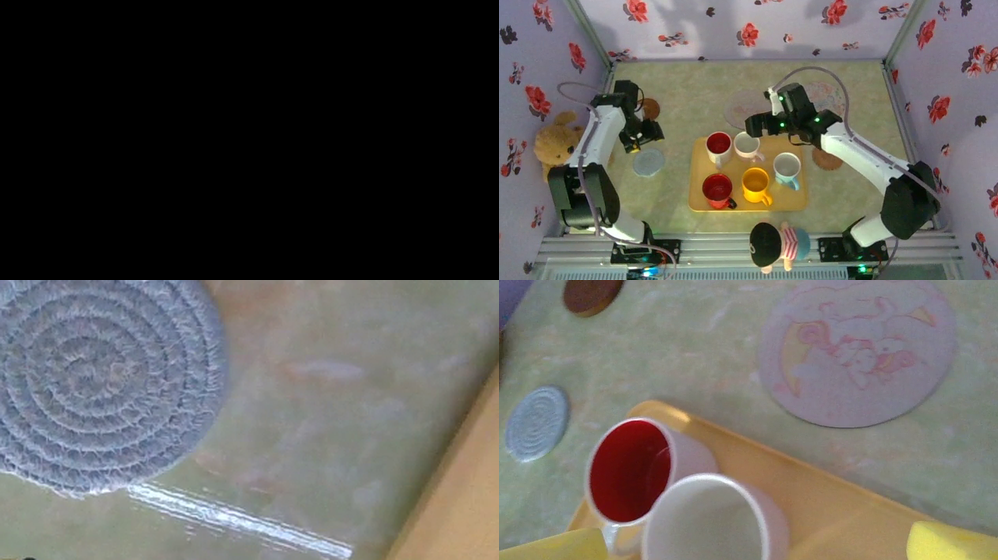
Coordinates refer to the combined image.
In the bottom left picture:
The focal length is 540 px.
tool tip to the blue-grey woven coaster at column 82, row 358 = 0.127m
